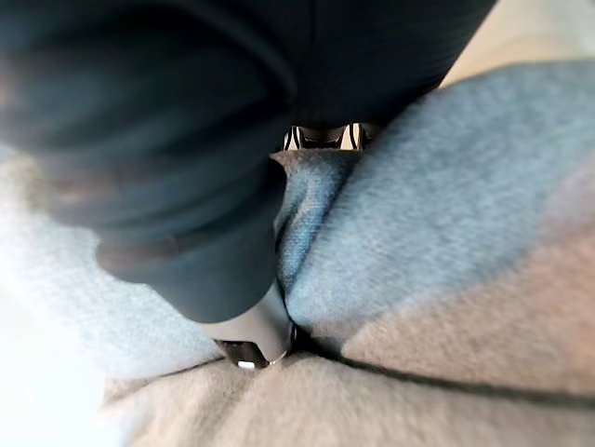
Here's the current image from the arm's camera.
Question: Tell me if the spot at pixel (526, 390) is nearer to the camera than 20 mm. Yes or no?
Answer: no

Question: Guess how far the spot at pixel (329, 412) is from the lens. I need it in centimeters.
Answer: approximately 6.6 cm

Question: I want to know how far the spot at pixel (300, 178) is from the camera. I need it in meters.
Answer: approximately 0.079 m

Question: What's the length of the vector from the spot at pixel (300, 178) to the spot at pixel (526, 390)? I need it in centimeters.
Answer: approximately 6.7 cm

